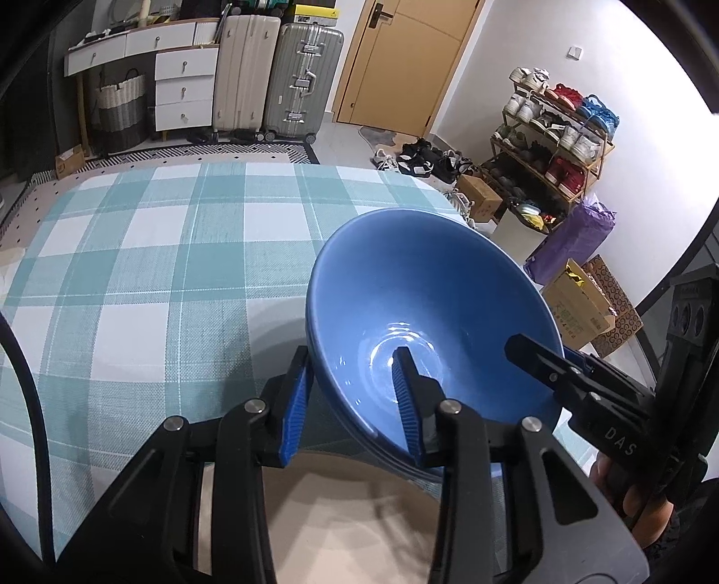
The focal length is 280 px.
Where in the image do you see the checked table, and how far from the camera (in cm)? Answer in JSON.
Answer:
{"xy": [157, 252], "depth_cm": 27.9}

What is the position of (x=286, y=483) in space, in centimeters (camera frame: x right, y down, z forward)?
(-4.9, 14.9, 15.8)

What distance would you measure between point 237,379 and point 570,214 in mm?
1776

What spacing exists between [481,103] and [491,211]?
4.413ft

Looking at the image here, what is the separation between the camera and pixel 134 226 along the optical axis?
0.954 feet

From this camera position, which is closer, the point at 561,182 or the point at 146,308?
the point at 146,308

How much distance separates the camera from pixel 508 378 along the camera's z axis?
18.2 cm

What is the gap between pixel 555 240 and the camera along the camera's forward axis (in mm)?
1312

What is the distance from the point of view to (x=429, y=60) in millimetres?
2006

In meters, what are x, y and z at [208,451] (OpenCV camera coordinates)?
(-0.042, 0.049, 0.060)

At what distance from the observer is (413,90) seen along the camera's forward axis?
7.455 feet

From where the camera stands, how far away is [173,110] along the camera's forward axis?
1.276 m

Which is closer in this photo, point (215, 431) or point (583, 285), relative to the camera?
point (215, 431)

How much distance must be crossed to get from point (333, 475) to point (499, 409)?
13.1cm

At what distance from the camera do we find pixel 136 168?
3.985 feet

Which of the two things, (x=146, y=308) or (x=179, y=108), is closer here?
(x=146, y=308)

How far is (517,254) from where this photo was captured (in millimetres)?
1392

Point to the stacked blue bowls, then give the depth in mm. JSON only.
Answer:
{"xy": [432, 310], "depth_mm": 226}

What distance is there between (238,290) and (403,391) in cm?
24.1
